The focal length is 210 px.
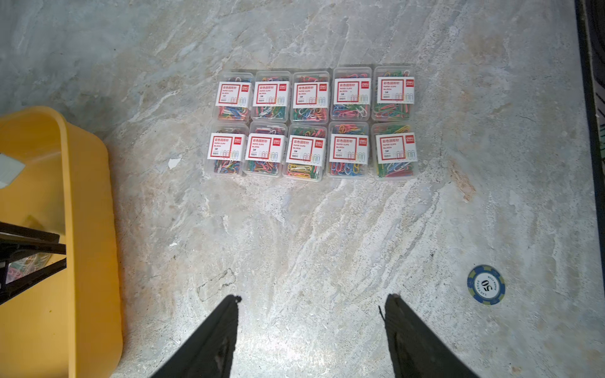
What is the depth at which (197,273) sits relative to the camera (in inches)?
11.41

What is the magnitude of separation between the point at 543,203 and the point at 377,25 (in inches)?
12.50

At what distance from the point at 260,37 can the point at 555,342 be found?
1.762 ft

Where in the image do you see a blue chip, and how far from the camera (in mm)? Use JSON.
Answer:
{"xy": [486, 284], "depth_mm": 252}

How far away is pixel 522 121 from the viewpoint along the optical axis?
0.28 m

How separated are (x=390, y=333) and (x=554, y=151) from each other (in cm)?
34.3

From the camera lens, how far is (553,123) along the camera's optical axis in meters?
0.28

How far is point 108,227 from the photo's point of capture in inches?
11.62

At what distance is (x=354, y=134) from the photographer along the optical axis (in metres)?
0.28

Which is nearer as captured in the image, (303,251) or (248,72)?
(303,251)

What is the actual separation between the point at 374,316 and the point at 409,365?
20.5 cm

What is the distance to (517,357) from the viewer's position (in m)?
0.24

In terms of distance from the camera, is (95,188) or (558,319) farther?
(95,188)

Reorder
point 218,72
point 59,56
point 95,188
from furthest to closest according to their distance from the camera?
point 59,56 → point 218,72 → point 95,188

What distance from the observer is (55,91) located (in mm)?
368

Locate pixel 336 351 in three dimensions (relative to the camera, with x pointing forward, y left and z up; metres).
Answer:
(0.258, -0.035, -0.186)

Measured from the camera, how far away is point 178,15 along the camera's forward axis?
0.37 m

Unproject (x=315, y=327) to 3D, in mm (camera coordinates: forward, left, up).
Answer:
(264, -10, -163)
